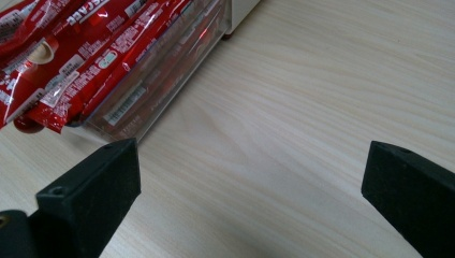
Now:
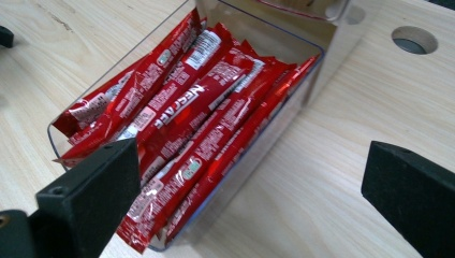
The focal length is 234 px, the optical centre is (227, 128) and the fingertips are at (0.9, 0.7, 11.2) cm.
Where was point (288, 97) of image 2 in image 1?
[202, 1]
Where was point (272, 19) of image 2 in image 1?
out of view
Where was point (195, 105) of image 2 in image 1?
[110, 8]
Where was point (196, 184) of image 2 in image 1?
[112, 72]
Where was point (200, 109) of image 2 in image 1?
[116, 12]
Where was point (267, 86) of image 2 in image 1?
out of view
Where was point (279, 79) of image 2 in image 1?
out of view
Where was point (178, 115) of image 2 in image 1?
[93, 16]
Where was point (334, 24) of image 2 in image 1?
out of view
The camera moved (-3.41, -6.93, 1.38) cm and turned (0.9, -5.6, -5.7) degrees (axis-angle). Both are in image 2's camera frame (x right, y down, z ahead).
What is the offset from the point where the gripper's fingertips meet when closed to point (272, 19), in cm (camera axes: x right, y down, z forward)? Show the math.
Same point in image 1: out of view, so can't triangulate
Depth ≈ 16.5 cm
Right of the camera = (x - centre x) × depth / focal length = (272 - 227) × 16.5 / 234 = 3.2 cm
Down from the camera = (y - centre y) × depth / focal length = (19 - 128) × 16.5 / 234 = -7.7 cm
Offset = (right, down, depth) - fingertips = (3.2, -7.7, 16.5) - (0.9, 0.7, 11.2) = (2.3, -8.4, 5.3) cm
Is that point where the fingertips would close? no
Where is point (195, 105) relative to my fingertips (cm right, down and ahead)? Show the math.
Same point in image 1: (110, 8)
Lens distortion: small
With the camera's turn undone = (110, 8) rotated by (-0.9, 5.6, 5.7) degrees = (150, 8)
Disparity in y = 8 - 105 = -97 px
Pixels from centre = 8 - 128 = -120 px
Depth = (focal length × move down - pixels from centre × move ahead) / disparity = (234 × (-6.93) - (-120) × 1.38) / (-97) = (-1621.62 - (-165.6)) / (-97) = -1456.02 / (-97) = 15.0 cm
Right of the camera = (x - centre x) × depth / focal length = (195 - 227) × 15.0 / 234 = -2.1 cm
Down from the camera = (y - centre y) × depth / focal length = (105 - 128) × 15.0 / 234 = -1.5 cm
Offset = (right, down, depth) - fingertips = (-2.1, -1.5, 15.0) - (0.9, 0.7, 11.2) = (-3.0, -2.2, 3.8) cm
Is that point where the fingertips would close? no
